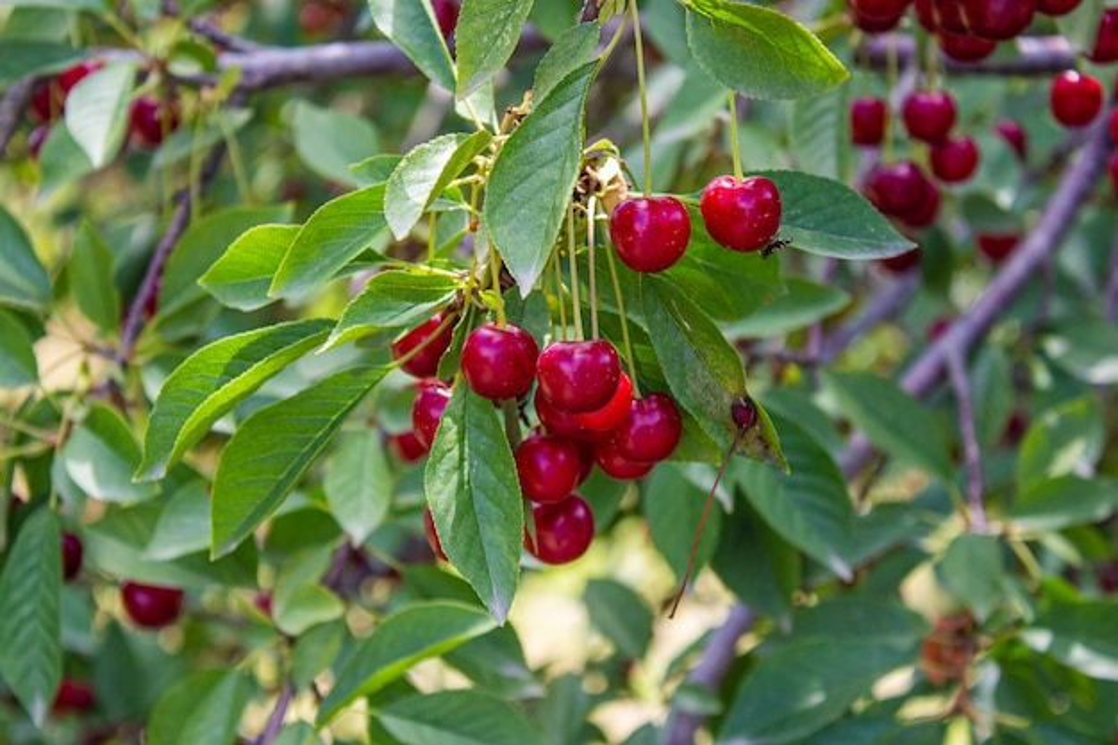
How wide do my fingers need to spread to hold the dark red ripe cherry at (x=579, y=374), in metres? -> 0.018 metres.
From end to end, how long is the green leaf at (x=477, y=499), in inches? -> 2.2 inches.
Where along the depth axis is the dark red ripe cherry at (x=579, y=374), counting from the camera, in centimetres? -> 45.5 centimetres.
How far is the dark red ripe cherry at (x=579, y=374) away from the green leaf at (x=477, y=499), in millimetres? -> 42 millimetres.
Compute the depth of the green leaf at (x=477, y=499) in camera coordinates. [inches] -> 18.6 inches.
